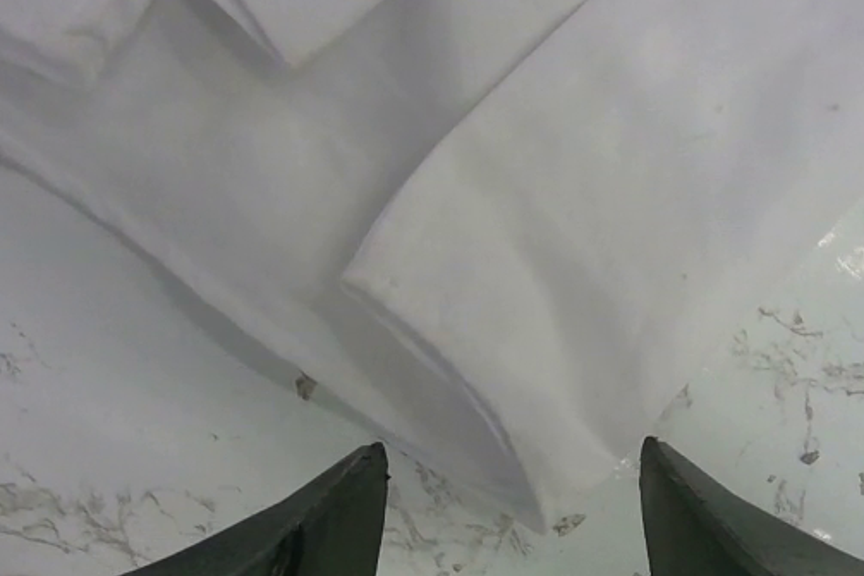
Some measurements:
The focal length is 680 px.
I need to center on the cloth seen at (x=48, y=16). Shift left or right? Left
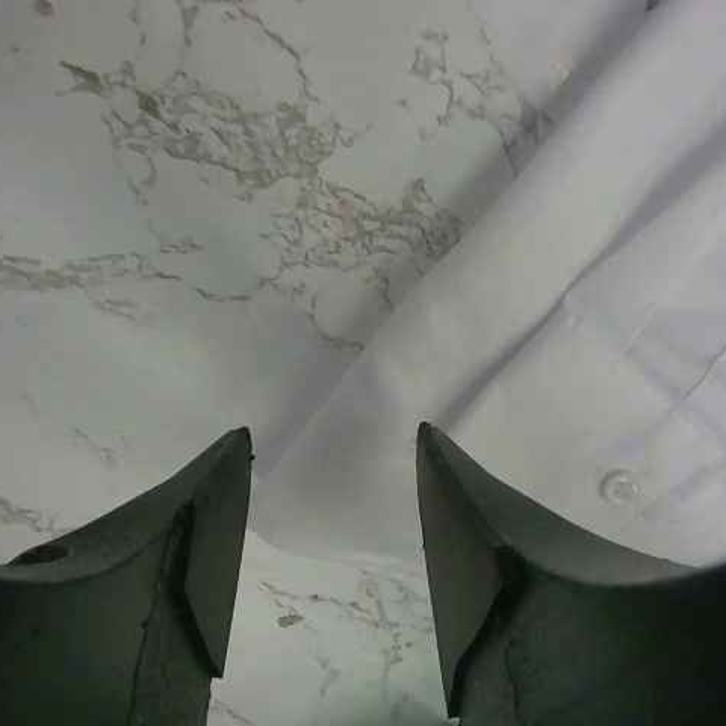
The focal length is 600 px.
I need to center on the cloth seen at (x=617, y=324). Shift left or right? Right
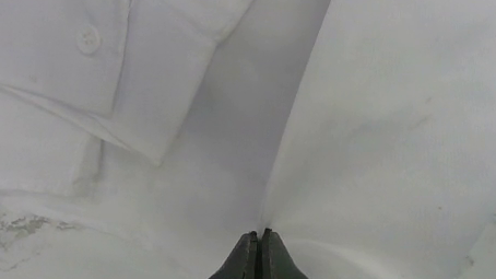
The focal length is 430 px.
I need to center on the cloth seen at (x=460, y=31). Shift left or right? Right
